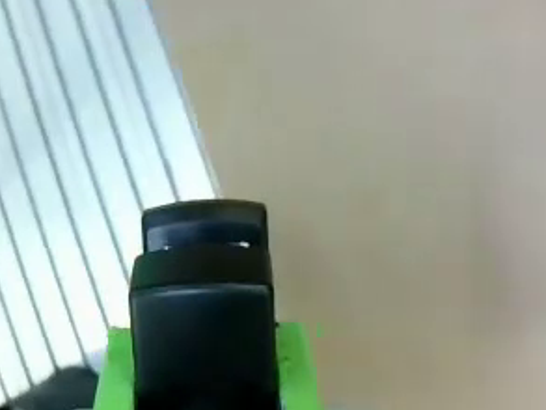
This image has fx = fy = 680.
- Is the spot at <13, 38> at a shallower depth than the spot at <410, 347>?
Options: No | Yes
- No
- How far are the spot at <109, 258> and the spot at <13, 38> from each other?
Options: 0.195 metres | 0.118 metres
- 0.195 metres
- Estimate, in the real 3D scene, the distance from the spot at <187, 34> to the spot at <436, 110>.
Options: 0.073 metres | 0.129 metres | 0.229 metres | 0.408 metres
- 0.129 metres
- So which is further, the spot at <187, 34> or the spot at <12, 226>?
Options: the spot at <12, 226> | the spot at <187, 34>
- the spot at <12, 226>
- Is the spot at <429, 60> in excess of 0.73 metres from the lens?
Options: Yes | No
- No
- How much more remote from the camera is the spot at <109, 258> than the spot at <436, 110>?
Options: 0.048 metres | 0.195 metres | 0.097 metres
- 0.195 metres
